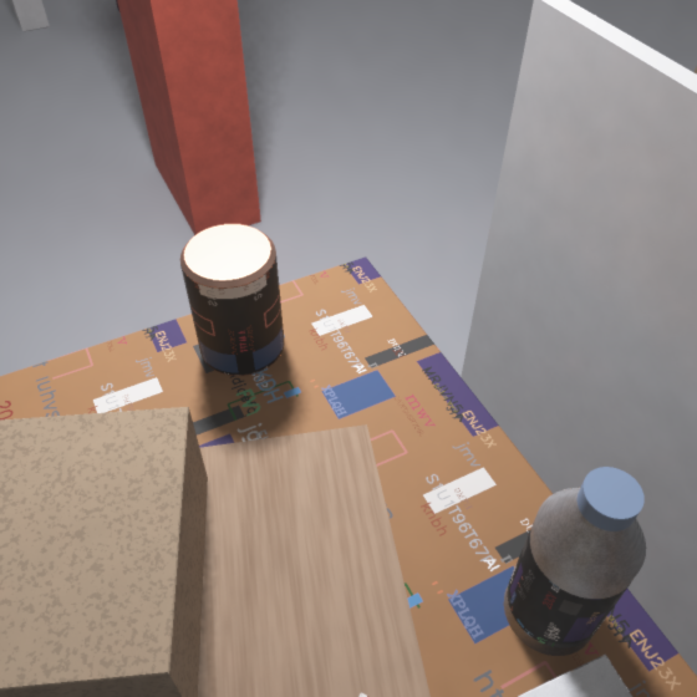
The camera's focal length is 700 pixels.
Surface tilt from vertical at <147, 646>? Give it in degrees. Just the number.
90
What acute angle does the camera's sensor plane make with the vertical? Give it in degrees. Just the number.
48
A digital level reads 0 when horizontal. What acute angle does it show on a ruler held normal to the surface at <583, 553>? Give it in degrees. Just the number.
30
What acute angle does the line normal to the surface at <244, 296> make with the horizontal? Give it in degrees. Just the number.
0
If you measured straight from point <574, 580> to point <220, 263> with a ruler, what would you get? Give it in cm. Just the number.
32.8
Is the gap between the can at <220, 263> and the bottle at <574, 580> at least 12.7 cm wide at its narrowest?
yes
